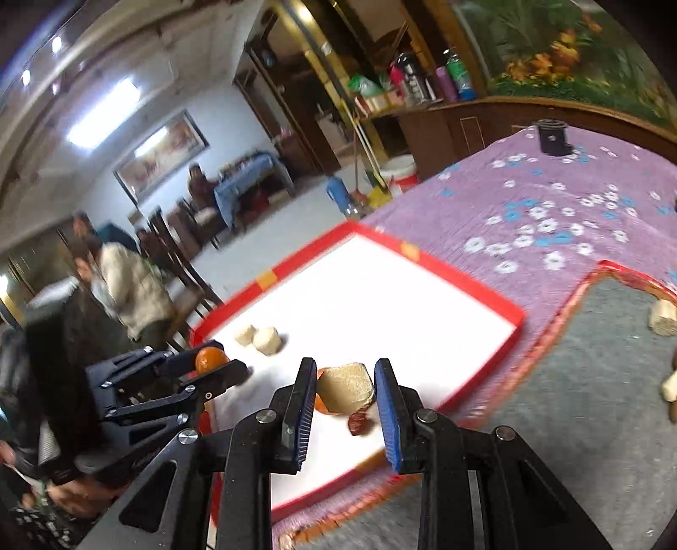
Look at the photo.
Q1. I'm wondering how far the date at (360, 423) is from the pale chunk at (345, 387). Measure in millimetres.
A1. 53

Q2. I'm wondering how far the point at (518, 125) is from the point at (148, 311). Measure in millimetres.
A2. 2168

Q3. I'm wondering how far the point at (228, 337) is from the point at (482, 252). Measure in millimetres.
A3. 311

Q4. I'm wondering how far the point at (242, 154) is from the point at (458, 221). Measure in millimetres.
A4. 4824

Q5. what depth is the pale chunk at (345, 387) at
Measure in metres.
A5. 0.120

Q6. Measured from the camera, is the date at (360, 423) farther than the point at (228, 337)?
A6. no

